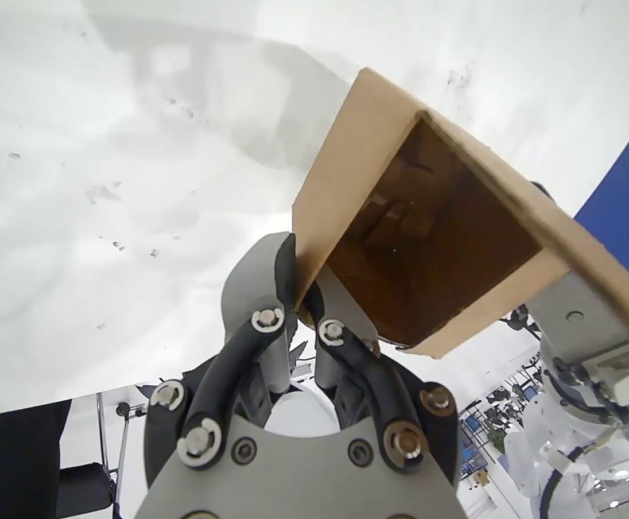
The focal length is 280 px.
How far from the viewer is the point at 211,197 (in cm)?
17.0

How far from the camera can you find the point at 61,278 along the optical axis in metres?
0.155

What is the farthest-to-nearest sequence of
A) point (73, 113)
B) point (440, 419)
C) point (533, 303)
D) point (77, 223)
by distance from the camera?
point (533, 303) → point (77, 223) → point (73, 113) → point (440, 419)

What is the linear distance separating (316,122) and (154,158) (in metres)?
0.097

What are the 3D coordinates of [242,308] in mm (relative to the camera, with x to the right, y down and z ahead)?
(-25, 17, 94)

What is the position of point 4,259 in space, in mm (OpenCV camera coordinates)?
(-172, 0, 133)

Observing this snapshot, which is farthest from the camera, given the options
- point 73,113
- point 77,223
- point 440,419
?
point 77,223

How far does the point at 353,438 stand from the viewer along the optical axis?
0.061 meters

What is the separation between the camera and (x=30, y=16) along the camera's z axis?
88 mm

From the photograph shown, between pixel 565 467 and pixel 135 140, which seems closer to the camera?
pixel 135 140

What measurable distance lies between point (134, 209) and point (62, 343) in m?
0.122

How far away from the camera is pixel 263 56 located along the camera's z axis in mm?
136

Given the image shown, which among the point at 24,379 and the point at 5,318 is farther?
the point at 24,379

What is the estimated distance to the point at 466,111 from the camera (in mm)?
219

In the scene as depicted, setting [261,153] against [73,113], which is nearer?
[73,113]

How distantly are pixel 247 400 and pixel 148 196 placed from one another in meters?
0.132

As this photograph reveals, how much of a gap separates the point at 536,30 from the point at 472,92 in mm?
67

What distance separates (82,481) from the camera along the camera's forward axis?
0.721m

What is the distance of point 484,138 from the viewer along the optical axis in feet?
0.810

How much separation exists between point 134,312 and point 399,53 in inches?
9.88

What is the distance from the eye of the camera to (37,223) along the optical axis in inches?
5.20

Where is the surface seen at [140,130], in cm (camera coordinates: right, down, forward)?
(-8.8, -6.5, 13.1)

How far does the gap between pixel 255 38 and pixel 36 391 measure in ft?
0.977
